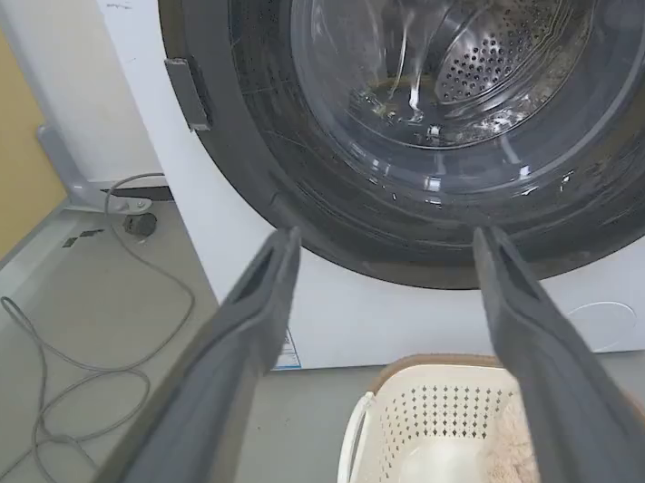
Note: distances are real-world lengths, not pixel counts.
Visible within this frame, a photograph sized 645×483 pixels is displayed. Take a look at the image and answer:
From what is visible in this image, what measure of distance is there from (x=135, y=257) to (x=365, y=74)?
76.7cm

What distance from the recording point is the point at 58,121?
1059 millimetres

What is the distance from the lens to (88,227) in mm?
1153

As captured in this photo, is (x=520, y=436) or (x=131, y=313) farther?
(x=131, y=313)

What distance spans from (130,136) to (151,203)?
0.609ft

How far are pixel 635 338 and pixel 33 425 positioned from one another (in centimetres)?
89.8

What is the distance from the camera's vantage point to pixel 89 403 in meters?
0.752

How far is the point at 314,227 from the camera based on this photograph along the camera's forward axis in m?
0.458

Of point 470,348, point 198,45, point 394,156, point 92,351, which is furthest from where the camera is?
point 92,351

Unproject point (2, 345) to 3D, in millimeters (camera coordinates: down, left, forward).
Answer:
(188, 577, 896)

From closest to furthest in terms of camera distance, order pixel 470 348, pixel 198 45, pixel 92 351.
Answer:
pixel 198 45 < pixel 470 348 < pixel 92 351

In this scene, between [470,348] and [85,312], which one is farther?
[85,312]

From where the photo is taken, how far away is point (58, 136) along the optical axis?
1.045 metres

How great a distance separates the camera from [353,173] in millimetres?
453

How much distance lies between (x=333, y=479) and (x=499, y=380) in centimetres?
24.8

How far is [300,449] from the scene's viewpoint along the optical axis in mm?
619

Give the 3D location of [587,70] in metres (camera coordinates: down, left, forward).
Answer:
(-0.168, -0.257, 0.388)

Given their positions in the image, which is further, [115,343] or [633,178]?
[115,343]

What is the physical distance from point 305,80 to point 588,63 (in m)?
0.276

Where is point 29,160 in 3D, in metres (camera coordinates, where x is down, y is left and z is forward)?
(-0.170, 0.606, 1.001)

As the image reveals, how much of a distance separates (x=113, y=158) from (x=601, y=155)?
3.444ft

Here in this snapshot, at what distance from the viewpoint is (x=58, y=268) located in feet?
3.460

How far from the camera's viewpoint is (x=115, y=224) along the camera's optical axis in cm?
113.7
